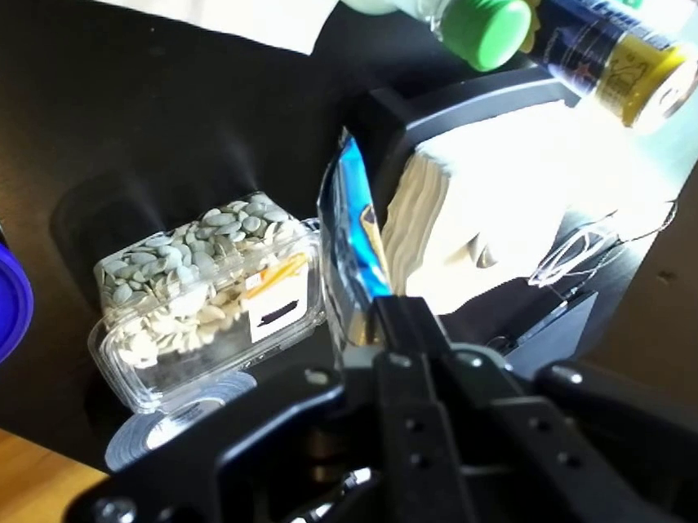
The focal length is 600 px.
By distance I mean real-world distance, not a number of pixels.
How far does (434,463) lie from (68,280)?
384 millimetres

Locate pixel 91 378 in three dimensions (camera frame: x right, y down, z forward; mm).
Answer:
(-227, 103, 508)

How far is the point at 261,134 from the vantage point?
16.69 inches

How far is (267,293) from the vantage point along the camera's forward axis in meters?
0.454

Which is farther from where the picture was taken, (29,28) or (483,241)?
(483,241)

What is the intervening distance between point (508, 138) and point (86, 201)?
0.333 meters

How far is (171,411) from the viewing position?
0.488 m

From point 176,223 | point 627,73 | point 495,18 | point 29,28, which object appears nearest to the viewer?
point 495,18

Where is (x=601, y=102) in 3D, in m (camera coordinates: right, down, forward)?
(0.167, -0.107, 0.418)

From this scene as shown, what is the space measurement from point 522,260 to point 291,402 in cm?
52.1

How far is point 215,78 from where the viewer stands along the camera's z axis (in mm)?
365

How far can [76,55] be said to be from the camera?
0.988 feet

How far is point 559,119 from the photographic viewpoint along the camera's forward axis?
0.546m

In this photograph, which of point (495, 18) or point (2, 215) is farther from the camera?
point (2, 215)

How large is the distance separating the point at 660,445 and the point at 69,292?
1.322ft

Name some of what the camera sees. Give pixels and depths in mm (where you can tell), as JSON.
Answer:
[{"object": "napkin tray", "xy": [473, 105], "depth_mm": 483}, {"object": "seed box", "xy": [206, 285], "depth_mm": 409}, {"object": "blue packet", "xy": [358, 219]}]

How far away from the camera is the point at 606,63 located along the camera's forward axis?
40.2cm

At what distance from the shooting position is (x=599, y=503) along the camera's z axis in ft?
0.265
